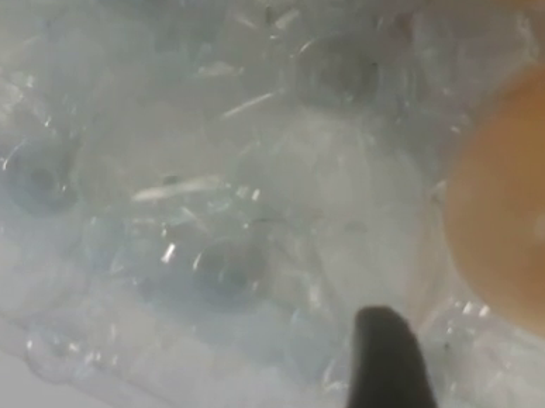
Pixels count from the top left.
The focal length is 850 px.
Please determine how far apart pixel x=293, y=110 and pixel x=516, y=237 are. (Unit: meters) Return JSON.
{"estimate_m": 0.064}

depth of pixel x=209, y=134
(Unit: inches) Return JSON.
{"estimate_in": 7.3}

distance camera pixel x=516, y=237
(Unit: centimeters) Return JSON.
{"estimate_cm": 12.9}

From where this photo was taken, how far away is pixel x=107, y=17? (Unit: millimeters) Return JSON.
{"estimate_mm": 181}

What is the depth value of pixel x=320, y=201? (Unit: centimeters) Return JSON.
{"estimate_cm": 18.4}

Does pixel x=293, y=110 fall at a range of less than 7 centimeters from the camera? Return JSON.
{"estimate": false}

